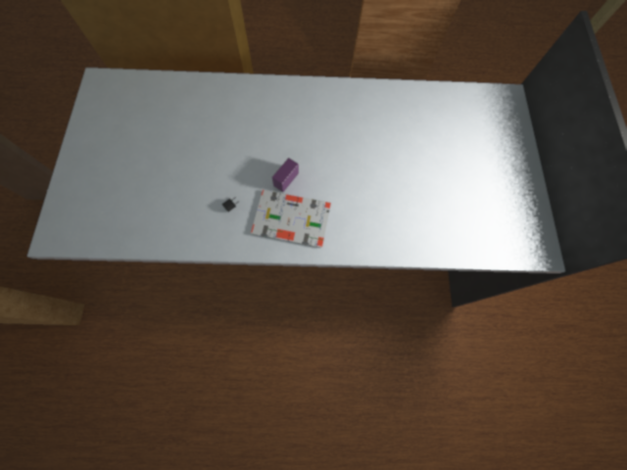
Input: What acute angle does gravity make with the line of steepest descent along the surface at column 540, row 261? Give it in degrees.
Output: 90°.
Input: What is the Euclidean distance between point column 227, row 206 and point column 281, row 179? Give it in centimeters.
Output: 20 centimetres.
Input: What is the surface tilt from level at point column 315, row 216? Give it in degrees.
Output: 0°.
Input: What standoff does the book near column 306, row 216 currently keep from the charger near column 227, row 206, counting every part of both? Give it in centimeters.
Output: 7 centimetres.
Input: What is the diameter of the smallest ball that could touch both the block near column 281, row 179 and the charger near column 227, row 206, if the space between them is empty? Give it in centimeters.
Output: 13 centimetres.
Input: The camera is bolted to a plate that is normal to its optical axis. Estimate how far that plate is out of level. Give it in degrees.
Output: 19°.
